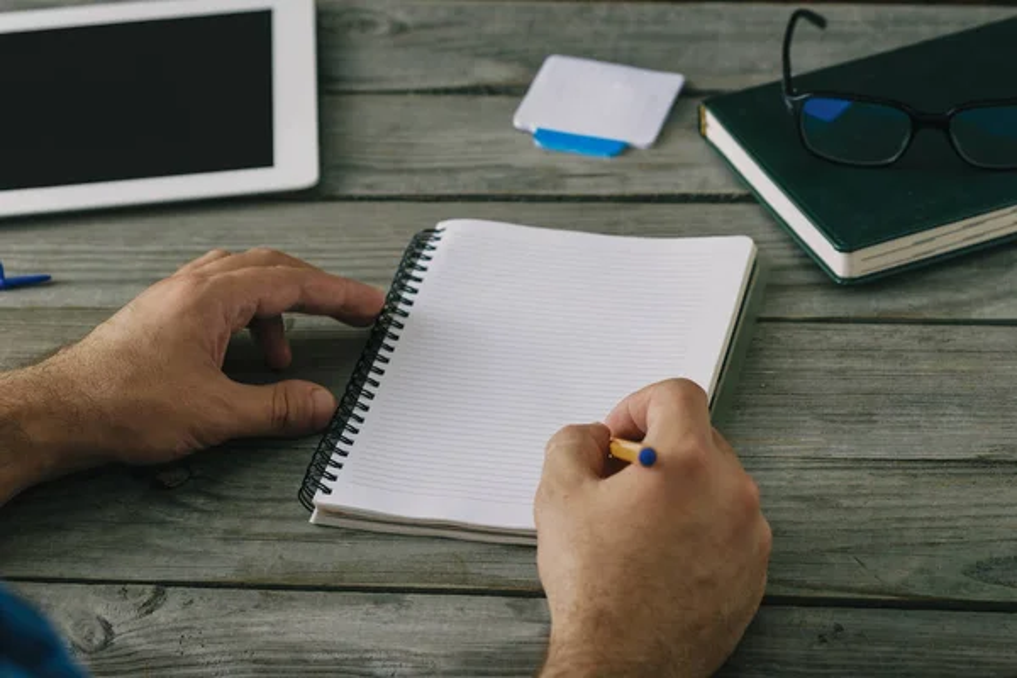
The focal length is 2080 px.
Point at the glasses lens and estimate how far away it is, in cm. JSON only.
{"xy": [855, 129], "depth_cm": 101.7}
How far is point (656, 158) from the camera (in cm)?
105.9
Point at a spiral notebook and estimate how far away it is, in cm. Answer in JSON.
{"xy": [514, 366], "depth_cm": 92.0}
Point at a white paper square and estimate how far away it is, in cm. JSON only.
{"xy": [599, 100], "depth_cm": 109.2}
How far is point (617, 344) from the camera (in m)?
0.923
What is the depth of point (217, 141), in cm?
106.3
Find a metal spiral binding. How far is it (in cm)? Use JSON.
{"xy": [368, 368], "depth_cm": 92.8}
